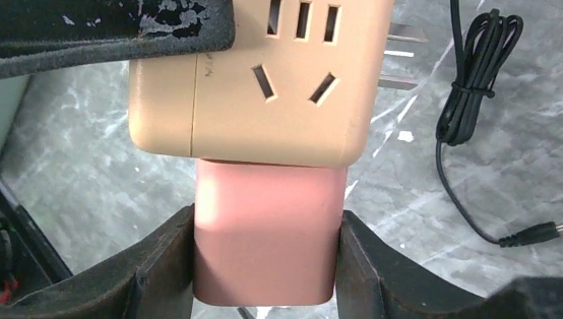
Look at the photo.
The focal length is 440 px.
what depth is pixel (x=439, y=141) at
9.2 inches
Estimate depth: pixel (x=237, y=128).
3.9 inches
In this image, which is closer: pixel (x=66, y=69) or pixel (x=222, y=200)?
Pixel (x=222, y=200)
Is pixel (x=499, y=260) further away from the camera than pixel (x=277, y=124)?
Yes
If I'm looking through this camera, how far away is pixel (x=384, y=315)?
2.9 inches
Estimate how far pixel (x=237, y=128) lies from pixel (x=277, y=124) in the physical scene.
0.4 inches
